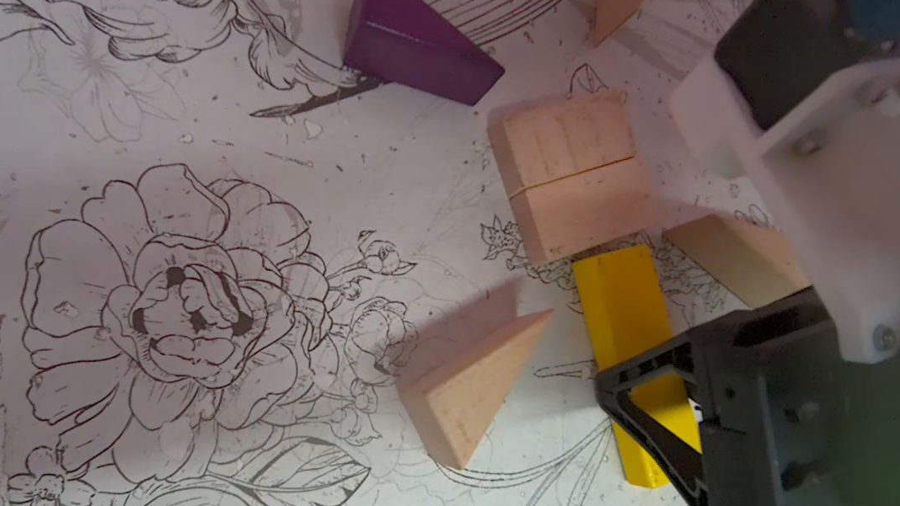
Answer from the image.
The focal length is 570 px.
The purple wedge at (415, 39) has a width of 33 millimeters.
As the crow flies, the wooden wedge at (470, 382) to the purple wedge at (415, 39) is 118 millimeters.
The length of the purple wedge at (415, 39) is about 62 millimeters.
